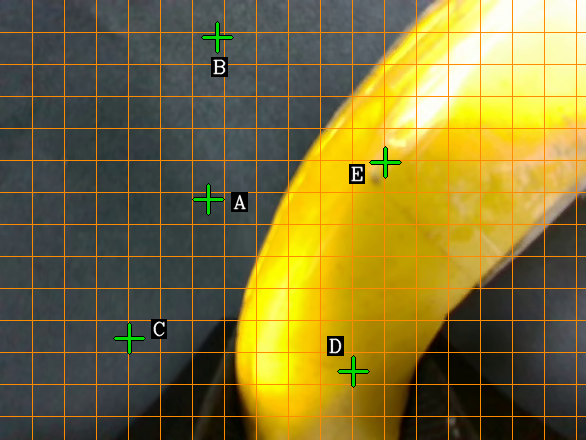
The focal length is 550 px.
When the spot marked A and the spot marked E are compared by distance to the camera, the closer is the spot marked E.
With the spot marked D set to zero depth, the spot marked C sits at 3 cm.
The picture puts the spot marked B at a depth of 10 cm.
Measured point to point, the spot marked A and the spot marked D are 4 cm apart.
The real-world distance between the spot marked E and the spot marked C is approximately 7 cm.
